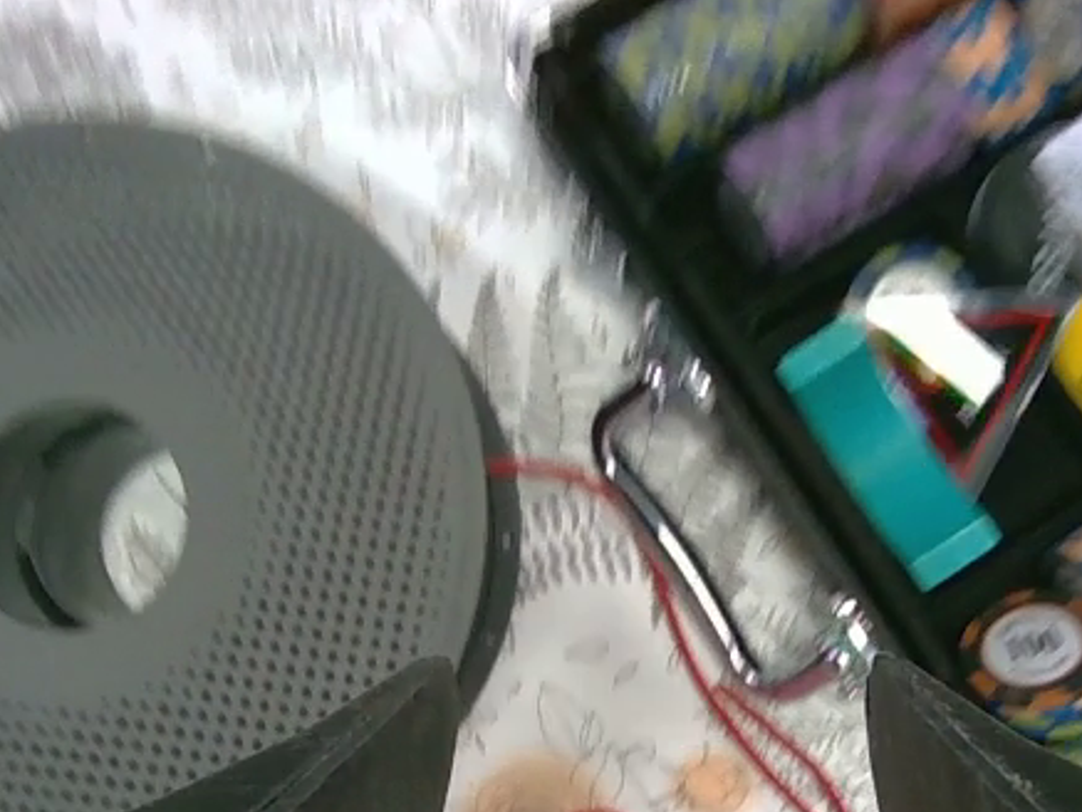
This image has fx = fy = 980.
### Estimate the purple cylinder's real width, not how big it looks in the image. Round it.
About 4 cm.

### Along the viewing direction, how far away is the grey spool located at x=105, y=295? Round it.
About 23 cm.

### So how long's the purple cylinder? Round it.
About 7 cm.

